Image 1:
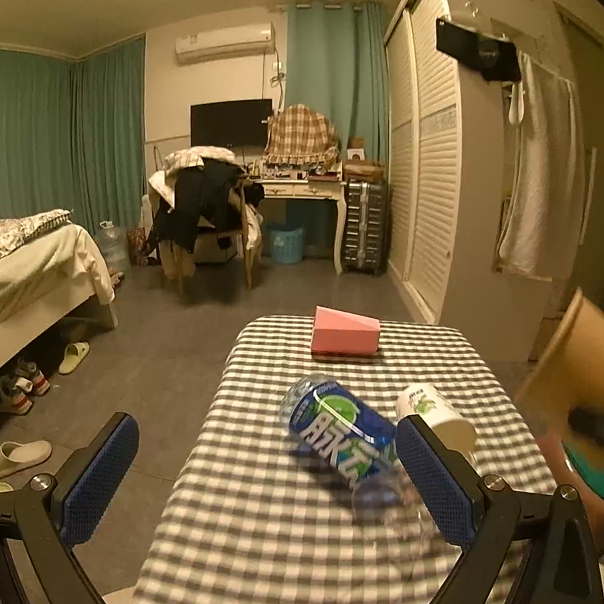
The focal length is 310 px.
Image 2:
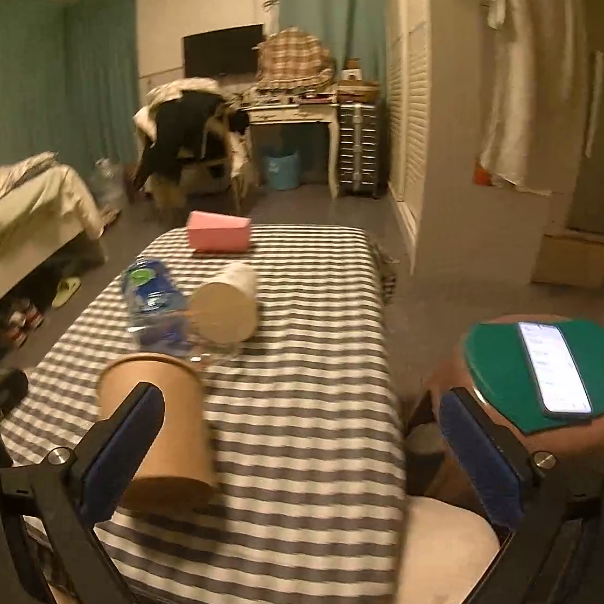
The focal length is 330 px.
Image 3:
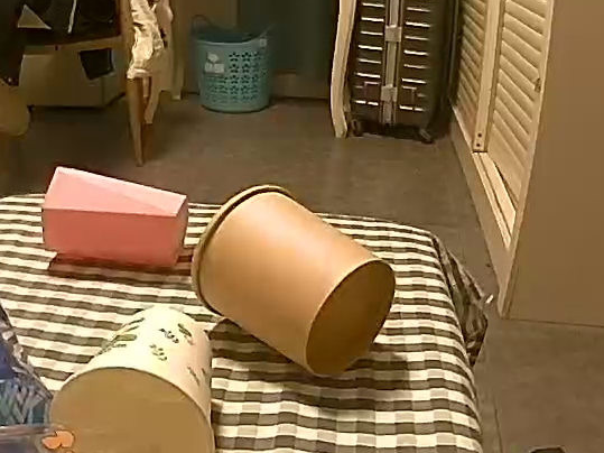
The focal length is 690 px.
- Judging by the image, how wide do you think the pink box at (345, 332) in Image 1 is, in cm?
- about 6.0 cm
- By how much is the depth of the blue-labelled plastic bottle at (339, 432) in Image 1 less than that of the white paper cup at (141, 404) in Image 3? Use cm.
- 3.9 cm
